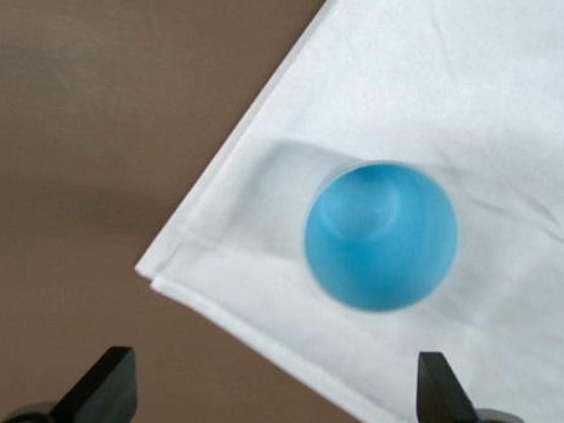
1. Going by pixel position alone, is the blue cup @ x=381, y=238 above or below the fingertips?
Above.
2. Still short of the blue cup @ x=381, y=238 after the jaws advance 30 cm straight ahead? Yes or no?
No.
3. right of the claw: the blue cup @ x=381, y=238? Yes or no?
Yes.
